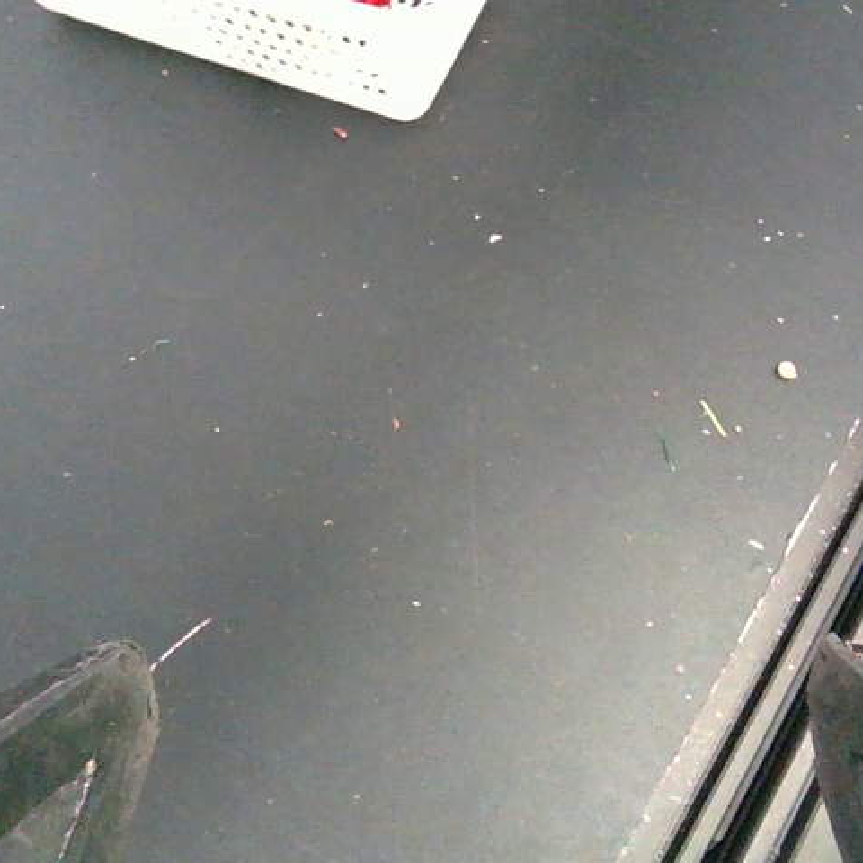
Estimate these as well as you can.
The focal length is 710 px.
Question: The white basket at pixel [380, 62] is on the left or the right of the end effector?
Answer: left

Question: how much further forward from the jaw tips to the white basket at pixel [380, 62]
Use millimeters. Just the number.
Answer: 356

